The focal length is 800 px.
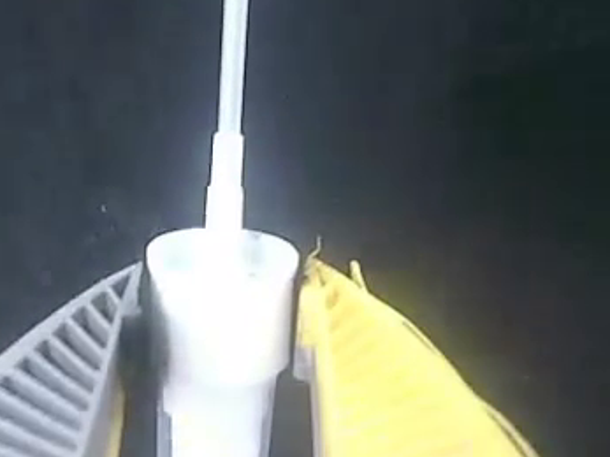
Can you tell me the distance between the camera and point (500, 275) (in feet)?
0.810

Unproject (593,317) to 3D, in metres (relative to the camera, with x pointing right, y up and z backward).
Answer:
(0.085, -0.026, -0.247)

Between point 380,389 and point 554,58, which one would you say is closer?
point 380,389

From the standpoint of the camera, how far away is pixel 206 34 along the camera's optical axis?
241 mm

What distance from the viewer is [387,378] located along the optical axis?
4.22 inches

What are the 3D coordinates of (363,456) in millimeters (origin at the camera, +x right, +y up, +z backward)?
(7, -26, -95)

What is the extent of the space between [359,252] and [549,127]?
0.220 feet

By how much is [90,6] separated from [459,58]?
4.48 inches

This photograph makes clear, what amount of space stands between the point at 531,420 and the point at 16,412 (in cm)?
19.2

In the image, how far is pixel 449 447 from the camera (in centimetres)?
9.5

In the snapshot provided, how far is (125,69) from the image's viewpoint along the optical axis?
0.801ft

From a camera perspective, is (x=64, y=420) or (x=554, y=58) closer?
(x=64, y=420)

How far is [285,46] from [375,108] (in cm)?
3.3

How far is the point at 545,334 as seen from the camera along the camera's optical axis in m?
0.249

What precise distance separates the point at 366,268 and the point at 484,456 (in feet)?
0.513

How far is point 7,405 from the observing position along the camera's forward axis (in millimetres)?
97

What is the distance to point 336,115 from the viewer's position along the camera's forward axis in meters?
0.242

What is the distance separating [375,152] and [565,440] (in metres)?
0.105

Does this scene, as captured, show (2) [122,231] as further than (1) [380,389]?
Yes

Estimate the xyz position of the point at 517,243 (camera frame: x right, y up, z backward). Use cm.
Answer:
(6.3, -0.4, -24.5)

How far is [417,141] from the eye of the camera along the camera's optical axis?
0.242 metres
